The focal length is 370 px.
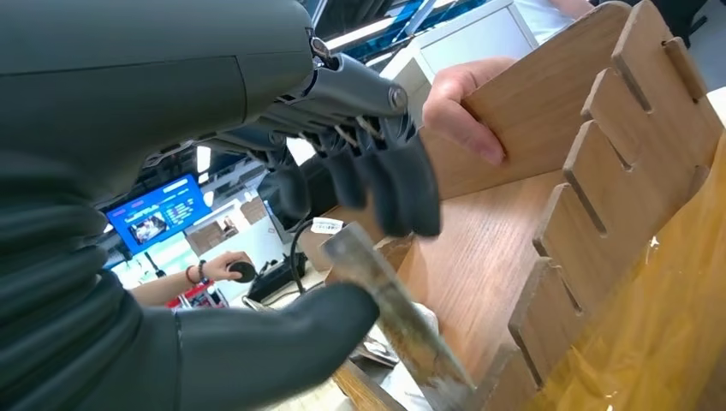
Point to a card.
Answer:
(389, 312)

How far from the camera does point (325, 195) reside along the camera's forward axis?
2.573 ft

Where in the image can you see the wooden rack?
(548, 223)
